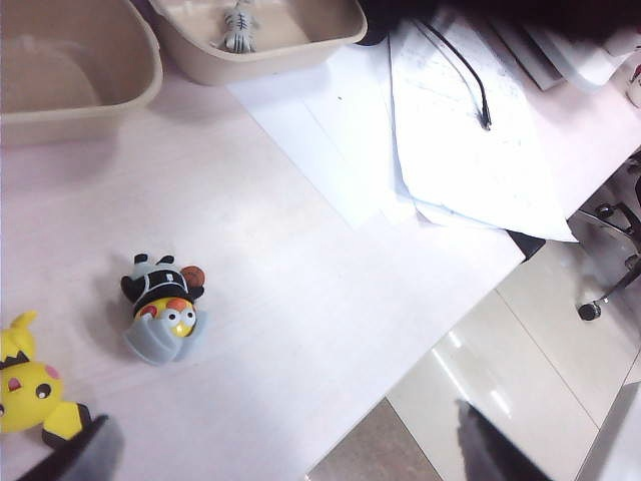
Between the yellow doll near column 29, row 387 and the blue-white doll near column 165, row 311, the object deeper in the scene is the blue-white doll.
From the viewpoint of this photo, point column 160, row 241 is 11.0 inches away.
The camera depth at point column 27, row 59 is 11.2 inches.
The distance from the camera to point column 603, row 265 is 73.3 inches.
Along the optical axis, point column 576, row 444 is offset behind point column 422, row 269 by 39.4 inches.
From the viewpoint of this photo, point column 252, row 190 is 12.8 inches away.
